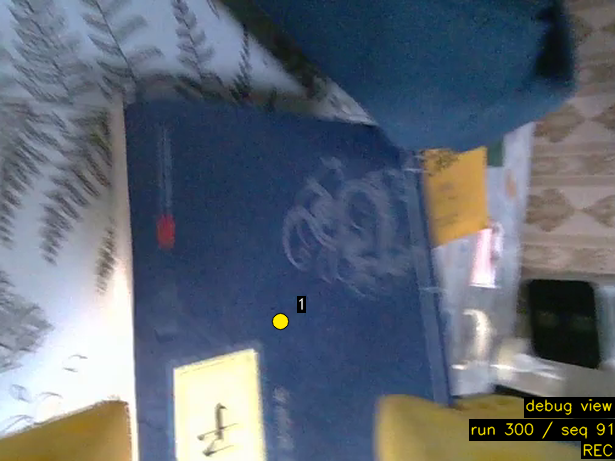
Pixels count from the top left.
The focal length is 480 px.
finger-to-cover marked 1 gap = 6.7 centimeters.
